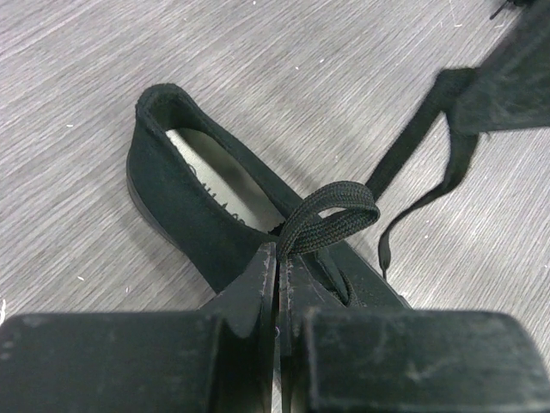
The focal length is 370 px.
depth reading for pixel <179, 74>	24.3 cm
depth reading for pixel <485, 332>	3.2 cm
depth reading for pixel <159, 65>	24.0 cm
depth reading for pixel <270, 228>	18.4 cm
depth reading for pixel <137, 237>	21.4 cm
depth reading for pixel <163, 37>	24.5 cm
